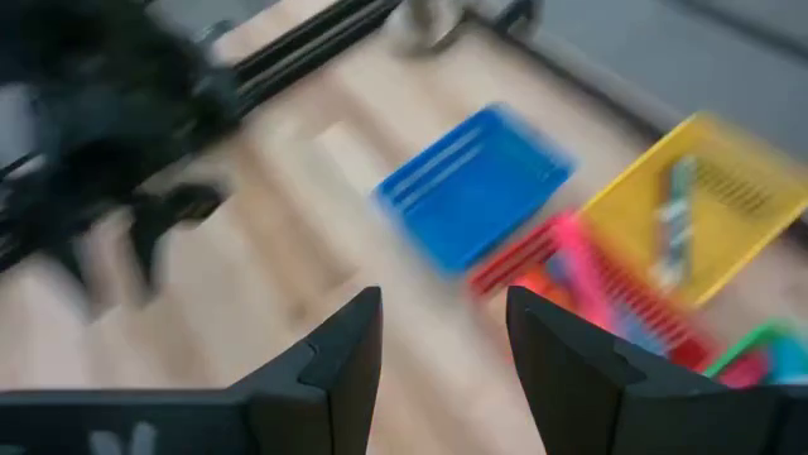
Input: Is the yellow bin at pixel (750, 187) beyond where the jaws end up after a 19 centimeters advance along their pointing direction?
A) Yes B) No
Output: A) Yes
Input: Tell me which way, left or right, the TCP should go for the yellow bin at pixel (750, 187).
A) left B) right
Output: B) right
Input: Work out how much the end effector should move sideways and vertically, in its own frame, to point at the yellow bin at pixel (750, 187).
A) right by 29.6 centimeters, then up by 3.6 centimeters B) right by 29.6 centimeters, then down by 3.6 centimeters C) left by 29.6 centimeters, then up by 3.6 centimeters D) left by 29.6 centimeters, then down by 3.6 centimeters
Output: B) right by 29.6 centimeters, then down by 3.6 centimeters
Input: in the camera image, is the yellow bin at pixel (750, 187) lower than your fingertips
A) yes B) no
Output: B) no
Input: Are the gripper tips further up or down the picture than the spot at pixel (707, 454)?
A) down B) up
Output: B) up
